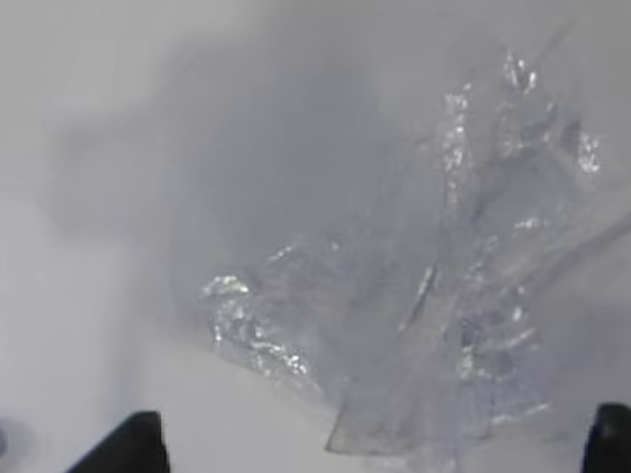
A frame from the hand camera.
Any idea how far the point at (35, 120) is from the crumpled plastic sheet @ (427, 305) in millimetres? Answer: about 95 millimetres
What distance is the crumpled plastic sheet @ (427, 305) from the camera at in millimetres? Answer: about 179 millimetres
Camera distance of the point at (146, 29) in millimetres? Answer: about 189 millimetres
